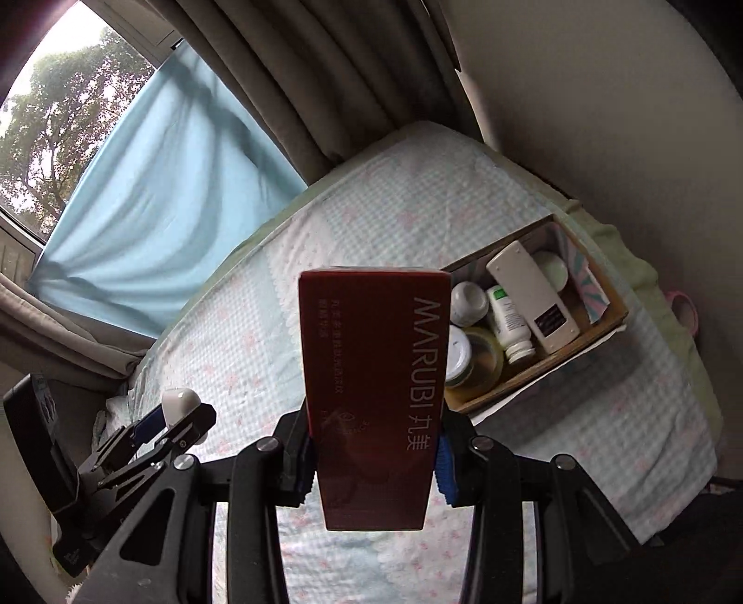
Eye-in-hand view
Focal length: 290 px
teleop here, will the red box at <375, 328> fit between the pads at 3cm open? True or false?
false
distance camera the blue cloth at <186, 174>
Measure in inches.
28.6in.
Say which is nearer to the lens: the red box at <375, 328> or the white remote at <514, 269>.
The red box is in front.
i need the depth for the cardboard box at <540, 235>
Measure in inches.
The camera is 13.3in from the cardboard box at <540, 235>.
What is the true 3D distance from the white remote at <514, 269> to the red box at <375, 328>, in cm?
Around 31.6cm, point to point.
